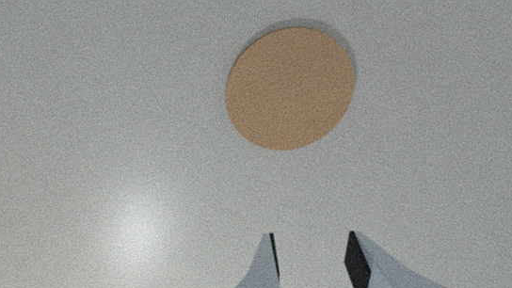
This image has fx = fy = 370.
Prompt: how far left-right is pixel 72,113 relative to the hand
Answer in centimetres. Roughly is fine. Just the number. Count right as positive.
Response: -15

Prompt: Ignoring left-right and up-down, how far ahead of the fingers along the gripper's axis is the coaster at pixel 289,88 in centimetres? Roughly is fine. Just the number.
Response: 18

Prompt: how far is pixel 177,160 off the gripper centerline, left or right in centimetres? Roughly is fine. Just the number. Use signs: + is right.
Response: -7

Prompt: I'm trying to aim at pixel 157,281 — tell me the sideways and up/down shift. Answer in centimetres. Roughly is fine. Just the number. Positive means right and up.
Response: [-11, -22]

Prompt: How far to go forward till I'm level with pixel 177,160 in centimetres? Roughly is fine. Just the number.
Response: 18

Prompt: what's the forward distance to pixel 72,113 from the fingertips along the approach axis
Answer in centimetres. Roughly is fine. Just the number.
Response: 17

